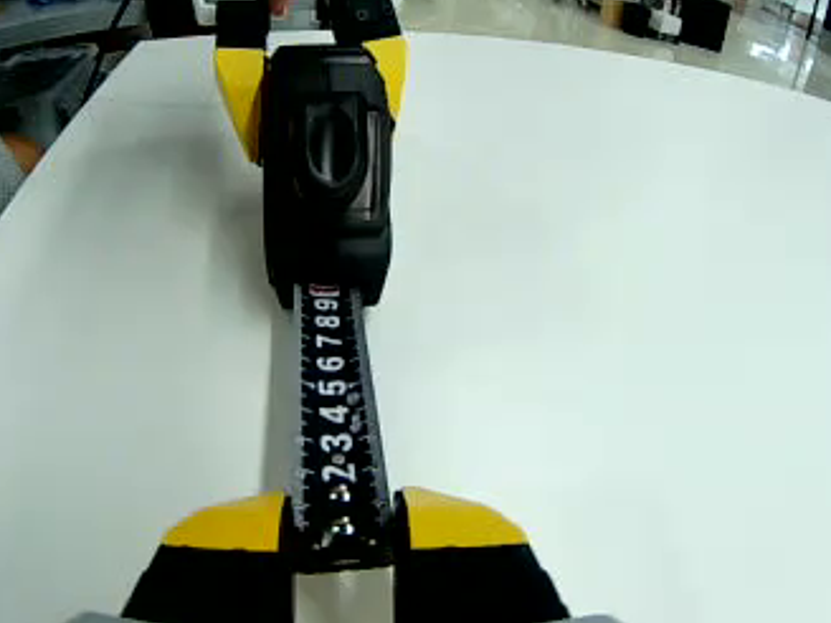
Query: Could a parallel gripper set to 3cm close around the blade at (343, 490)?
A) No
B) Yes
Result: B) Yes
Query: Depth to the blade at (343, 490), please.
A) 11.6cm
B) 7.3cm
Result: A) 11.6cm
